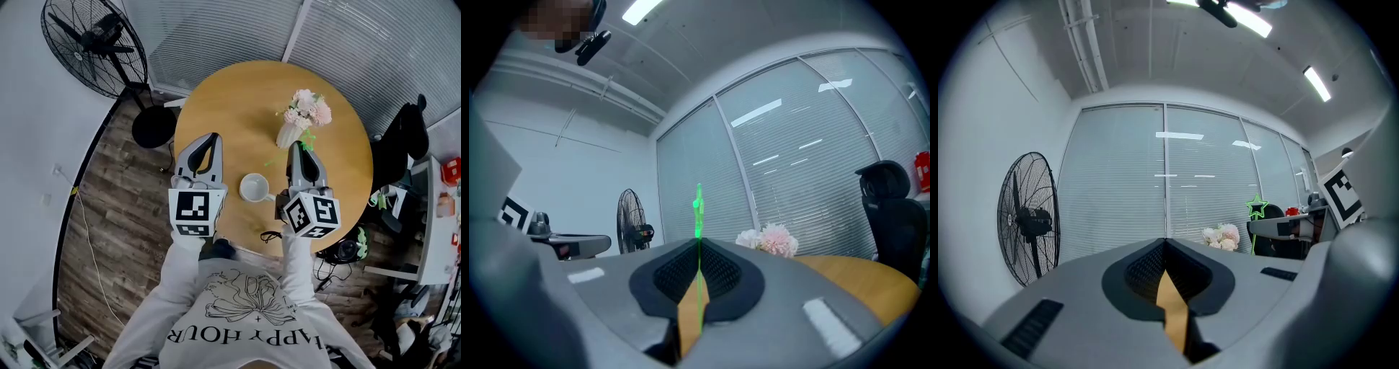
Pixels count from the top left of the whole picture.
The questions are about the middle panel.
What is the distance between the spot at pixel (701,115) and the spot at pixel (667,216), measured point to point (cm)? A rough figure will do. 131 cm
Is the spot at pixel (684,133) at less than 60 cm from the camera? no
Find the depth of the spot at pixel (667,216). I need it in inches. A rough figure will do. 51 in
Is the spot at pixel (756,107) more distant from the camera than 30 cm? yes
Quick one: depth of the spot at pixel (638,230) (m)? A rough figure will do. 0.81 m
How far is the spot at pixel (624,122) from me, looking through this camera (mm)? 1616 mm
